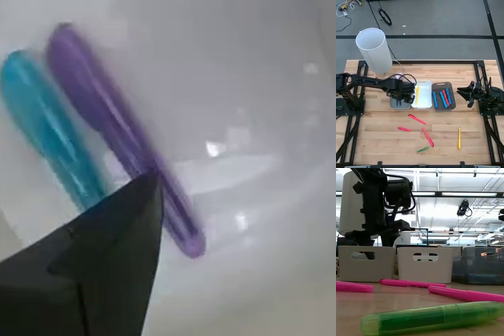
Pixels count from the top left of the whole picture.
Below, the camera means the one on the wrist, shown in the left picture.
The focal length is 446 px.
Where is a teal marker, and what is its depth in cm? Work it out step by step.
Pixel: (51, 133)
Opposite edges: (29, 141), (69, 119)
Span in the image = √((69 - 29)² + (141 - 119)²) = 46 px
True span ≈ 1.5 cm
Distance = focal length · true span / span in the image = 446 · 1.5 / 46 = 14.5 cm
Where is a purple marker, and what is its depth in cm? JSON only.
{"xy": [120, 133], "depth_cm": 14.8}
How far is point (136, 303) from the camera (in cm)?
8.4
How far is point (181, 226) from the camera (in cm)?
15.9
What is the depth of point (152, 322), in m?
0.168
